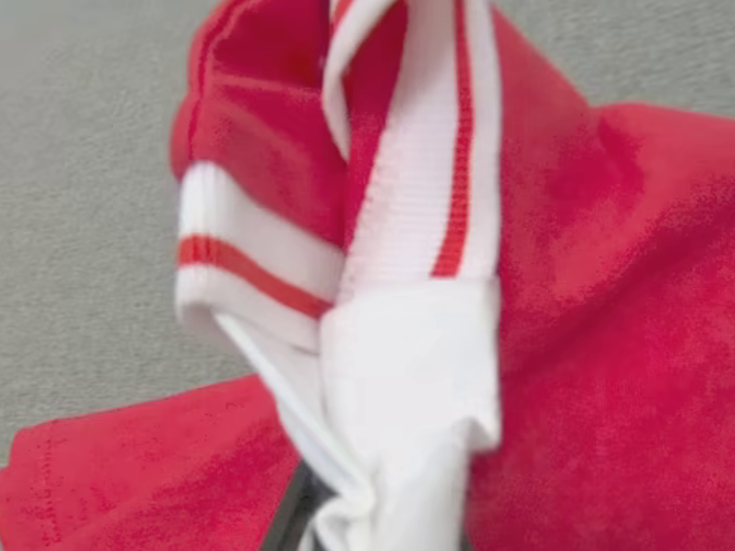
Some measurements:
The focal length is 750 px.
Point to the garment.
x=719, y=372
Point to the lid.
lid not found
